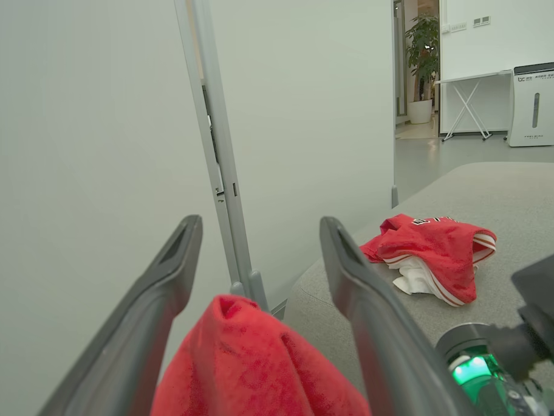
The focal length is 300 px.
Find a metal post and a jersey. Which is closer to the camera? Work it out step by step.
Metal post: pixel (220, 157), depth ≈ 73.2 cm
Jersey: pixel (433, 252), depth ≈ 43.8 cm
Comparison: 43.8 < 73.2
Closer: jersey
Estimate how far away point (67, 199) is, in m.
0.515
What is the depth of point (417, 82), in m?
4.481
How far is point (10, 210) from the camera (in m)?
0.461
